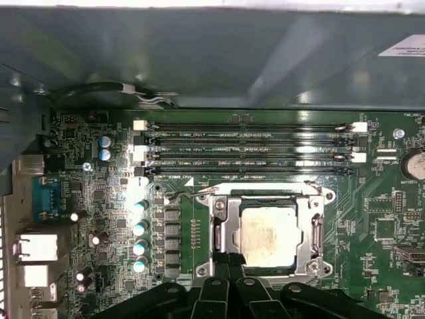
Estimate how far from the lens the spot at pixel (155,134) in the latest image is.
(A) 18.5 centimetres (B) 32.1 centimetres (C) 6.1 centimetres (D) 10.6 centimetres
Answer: A
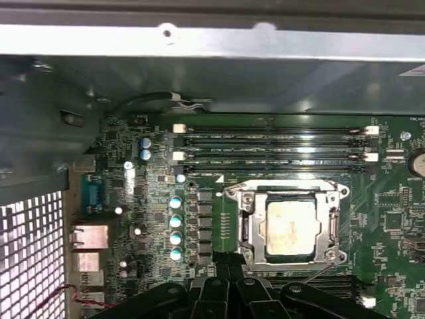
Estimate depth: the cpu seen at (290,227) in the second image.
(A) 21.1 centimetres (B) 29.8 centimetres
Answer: A
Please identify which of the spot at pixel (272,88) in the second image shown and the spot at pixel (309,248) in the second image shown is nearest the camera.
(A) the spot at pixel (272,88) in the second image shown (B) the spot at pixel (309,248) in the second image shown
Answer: A
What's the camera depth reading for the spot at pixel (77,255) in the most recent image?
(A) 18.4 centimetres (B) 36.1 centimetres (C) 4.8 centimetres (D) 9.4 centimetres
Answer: A
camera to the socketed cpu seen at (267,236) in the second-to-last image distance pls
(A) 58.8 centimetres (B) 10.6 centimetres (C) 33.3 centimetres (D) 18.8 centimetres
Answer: D
